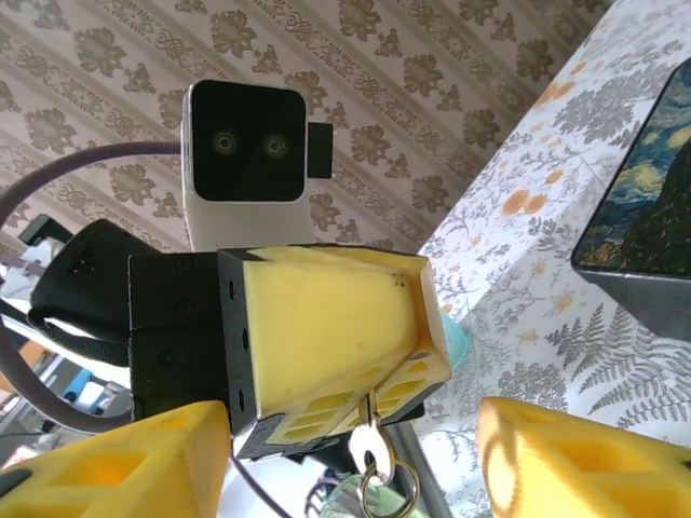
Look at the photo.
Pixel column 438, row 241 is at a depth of 0.644 meters.
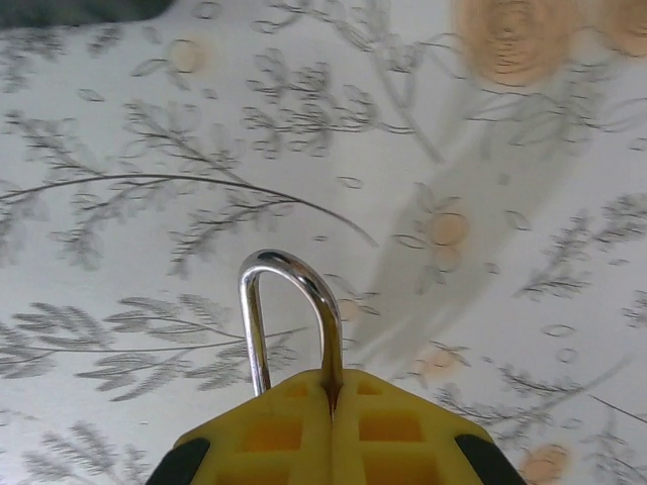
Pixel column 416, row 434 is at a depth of 0.069 meters.
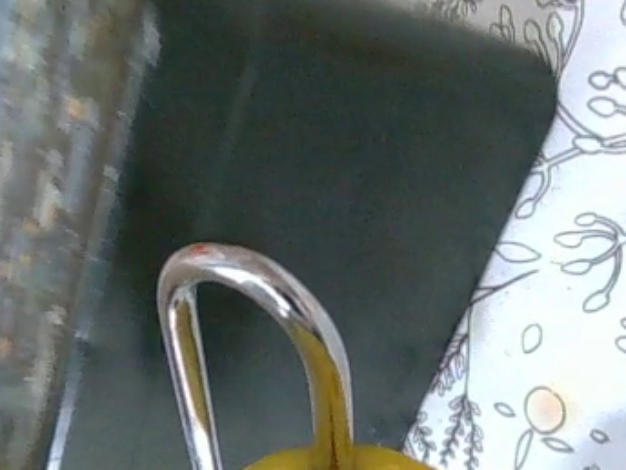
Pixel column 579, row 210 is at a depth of 0.132 meters.
